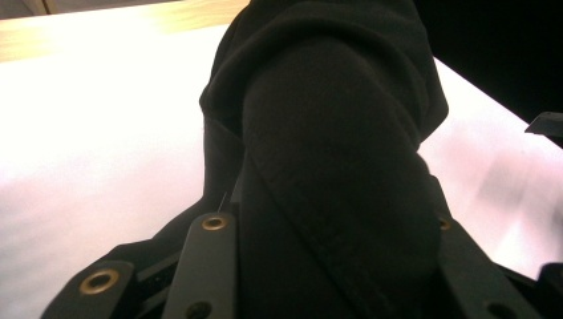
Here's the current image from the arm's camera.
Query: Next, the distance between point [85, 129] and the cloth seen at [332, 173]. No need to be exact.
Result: 25 cm
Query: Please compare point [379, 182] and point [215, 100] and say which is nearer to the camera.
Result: point [379, 182]
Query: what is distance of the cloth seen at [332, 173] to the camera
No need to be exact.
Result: 7 cm
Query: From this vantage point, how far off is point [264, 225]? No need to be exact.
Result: 7 cm
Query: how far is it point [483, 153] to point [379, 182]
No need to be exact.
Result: 40 cm
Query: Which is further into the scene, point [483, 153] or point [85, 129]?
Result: point [483, 153]
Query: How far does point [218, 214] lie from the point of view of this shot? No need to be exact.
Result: 8 cm
